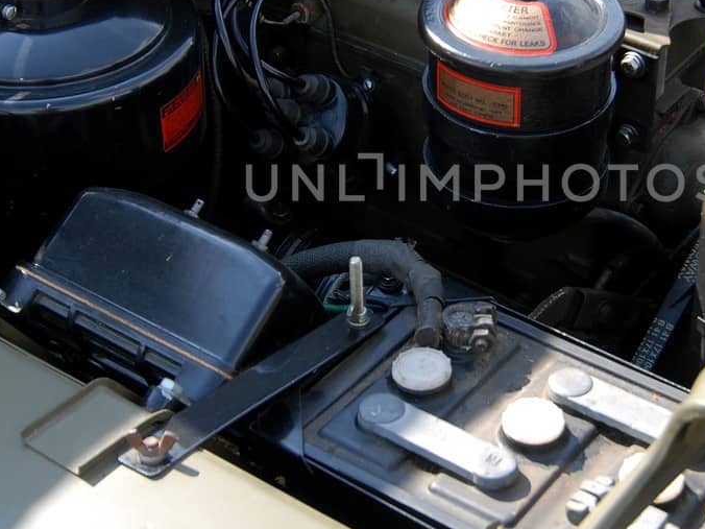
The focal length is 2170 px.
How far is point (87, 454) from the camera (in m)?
1.120
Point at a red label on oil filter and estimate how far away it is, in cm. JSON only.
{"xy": [501, 21], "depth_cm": 130.0}
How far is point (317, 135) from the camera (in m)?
1.439
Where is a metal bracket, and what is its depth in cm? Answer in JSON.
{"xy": [245, 394], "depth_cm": 117.4}
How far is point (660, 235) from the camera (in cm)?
147.6
